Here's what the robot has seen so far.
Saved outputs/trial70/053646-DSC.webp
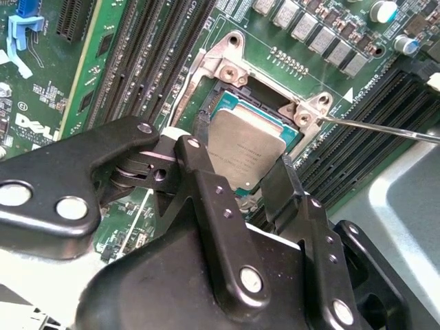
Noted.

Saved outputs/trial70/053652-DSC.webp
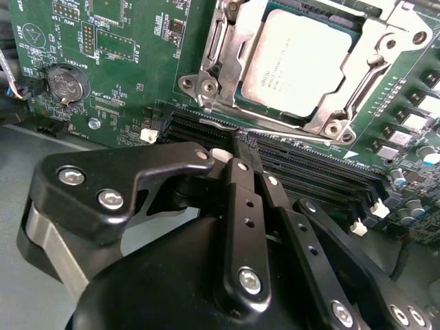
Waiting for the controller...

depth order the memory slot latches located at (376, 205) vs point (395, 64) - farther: The memory slot latches located at (376, 205).
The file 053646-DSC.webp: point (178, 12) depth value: 12 cm.
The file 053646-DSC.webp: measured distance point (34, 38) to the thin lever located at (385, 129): 16 cm.
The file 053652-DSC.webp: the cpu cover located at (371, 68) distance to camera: 13 cm.
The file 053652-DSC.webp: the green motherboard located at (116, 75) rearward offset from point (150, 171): 6 cm.
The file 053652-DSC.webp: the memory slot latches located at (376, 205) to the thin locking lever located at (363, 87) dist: 7 cm.
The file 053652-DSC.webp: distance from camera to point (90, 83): 16 cm.
